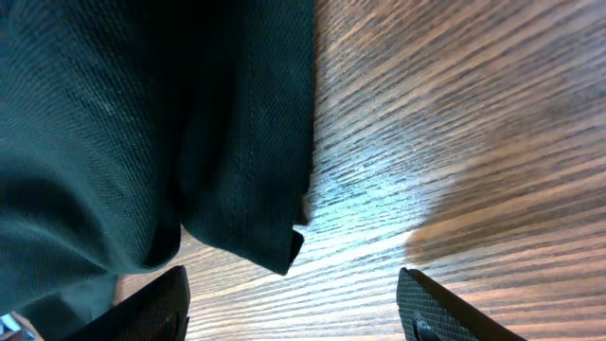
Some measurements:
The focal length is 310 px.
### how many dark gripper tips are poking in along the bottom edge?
two

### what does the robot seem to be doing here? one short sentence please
it seems to be handling or folding a piece of dark cloth on a wooden surface.

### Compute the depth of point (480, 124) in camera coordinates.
6.5 cm

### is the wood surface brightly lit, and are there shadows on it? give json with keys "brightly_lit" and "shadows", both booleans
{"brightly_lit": true, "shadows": true}

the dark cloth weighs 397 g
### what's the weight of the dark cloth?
397 g

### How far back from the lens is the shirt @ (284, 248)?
10.3 cm

